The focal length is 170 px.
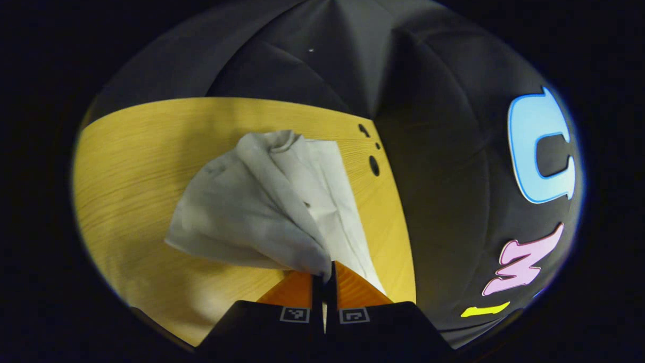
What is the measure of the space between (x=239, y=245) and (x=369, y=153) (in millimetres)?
368

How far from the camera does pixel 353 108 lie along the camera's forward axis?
486mm

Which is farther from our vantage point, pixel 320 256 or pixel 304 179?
pixel 304 179

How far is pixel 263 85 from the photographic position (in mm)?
355

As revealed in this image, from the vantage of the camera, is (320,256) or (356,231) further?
(356,231)

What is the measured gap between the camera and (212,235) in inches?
3.93

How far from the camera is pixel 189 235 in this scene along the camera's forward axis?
0.090m

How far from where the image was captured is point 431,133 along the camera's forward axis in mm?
378

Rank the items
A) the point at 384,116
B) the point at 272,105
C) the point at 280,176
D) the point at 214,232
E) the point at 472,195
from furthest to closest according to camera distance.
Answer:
1. the point at 384,116
2. the point at 472,195
3. the point at 272,105
4. the point at 280,176
5. the point at 214,232

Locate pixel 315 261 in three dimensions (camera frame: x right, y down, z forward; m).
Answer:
(-0.006, 0.068, 0.115)

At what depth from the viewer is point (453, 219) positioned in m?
0.381

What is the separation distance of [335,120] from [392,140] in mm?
263

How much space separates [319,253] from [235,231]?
0.218ft

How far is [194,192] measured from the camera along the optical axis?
0.099m

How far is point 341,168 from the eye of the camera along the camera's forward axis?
259 millimetres

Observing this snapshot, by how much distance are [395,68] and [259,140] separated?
1.597ft

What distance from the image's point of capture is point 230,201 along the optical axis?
11.2 cm

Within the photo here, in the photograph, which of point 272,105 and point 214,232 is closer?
point 214,232

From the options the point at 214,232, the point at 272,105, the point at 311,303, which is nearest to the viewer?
the point at 311,303

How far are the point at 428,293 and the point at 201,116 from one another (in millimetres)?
907

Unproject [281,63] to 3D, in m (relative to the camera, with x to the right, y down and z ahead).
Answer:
(-0.106, -0.345, 0.329)

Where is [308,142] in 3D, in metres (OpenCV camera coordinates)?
(-0.018, -0.057, 0.211)

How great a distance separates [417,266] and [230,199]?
69.5 centimetres
